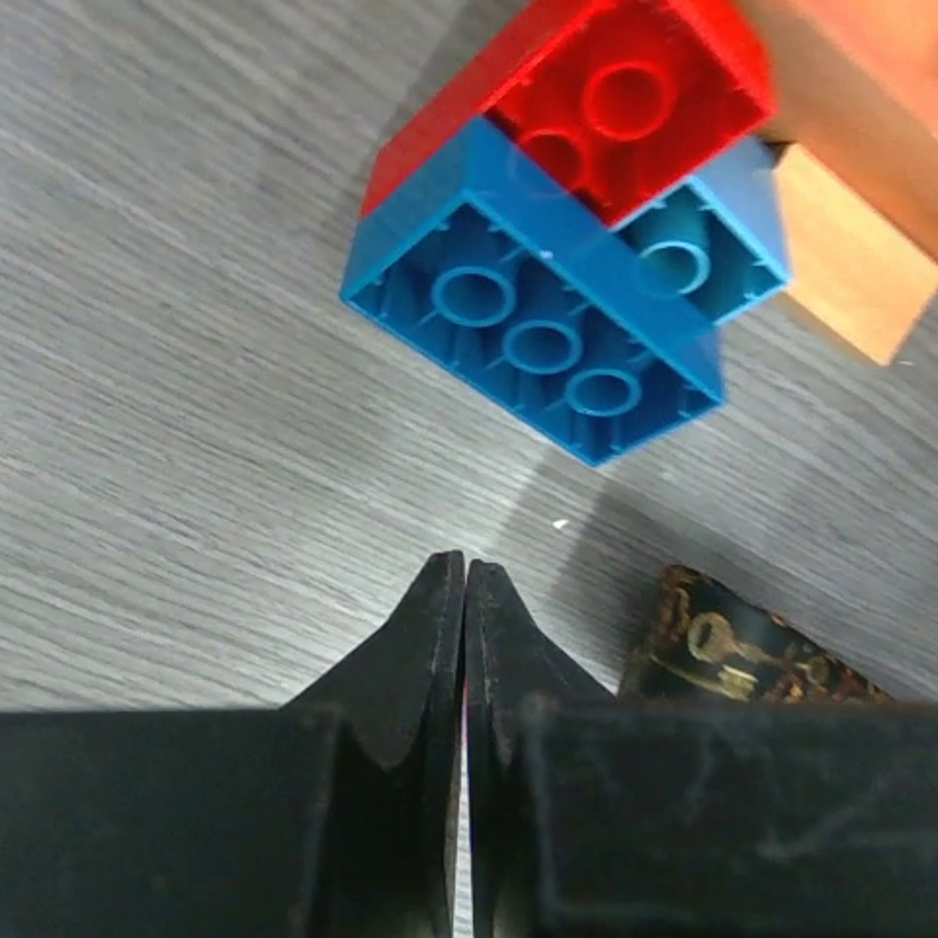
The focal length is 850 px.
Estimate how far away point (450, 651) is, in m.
0.10
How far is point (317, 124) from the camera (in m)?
0.16
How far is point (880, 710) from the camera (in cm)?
3.5
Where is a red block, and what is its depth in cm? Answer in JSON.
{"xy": [622, 83], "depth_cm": 12.9}
